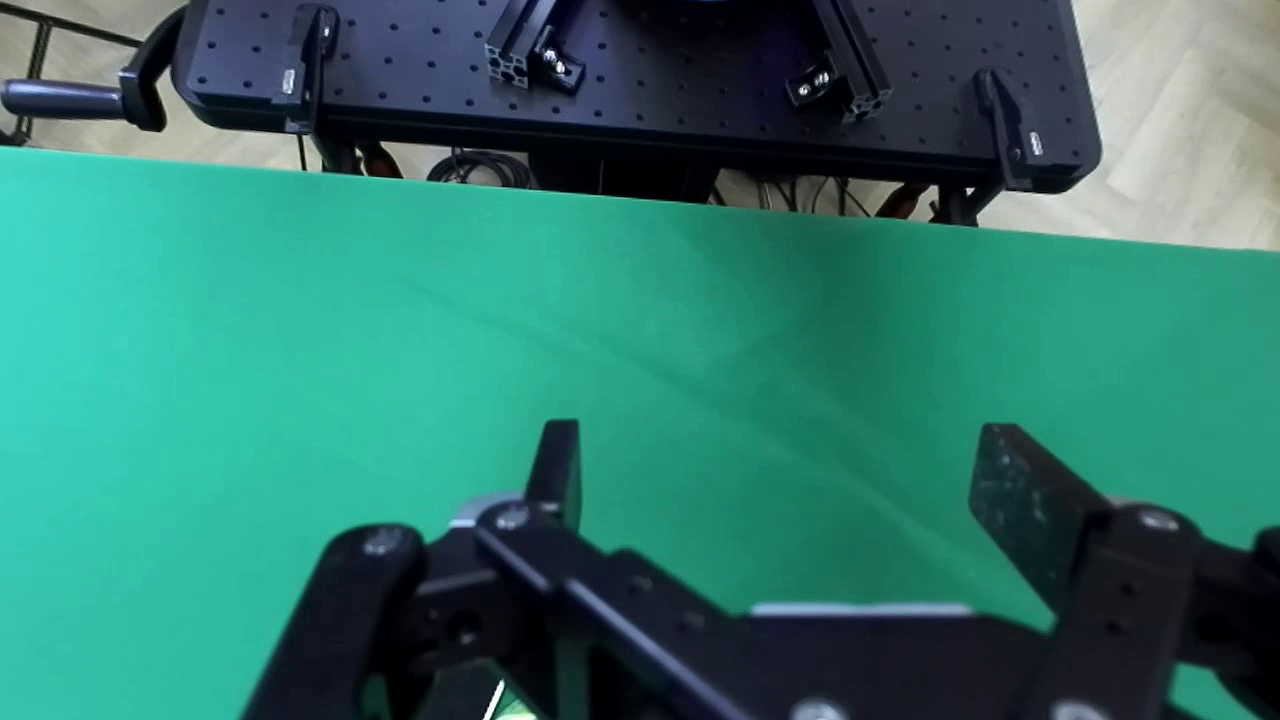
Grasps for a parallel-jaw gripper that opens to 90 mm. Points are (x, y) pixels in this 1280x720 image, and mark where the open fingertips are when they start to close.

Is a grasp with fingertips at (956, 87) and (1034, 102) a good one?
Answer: Yes

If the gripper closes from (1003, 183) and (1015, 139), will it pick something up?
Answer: No

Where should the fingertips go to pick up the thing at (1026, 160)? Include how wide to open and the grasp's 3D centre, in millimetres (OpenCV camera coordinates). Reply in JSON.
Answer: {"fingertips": [[975, 176], [1056, 177]], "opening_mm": 62, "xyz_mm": [270, -135, 532]}

